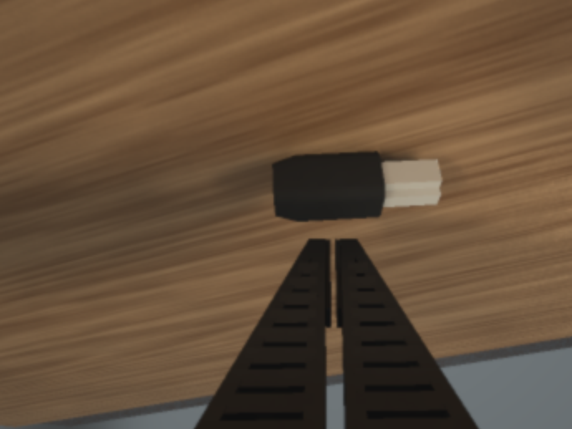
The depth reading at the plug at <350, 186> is 12.8 cm.
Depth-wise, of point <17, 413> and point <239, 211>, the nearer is point <239, 211>.
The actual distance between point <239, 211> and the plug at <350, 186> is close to 4.5 cm.
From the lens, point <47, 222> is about 16.3 cm away.
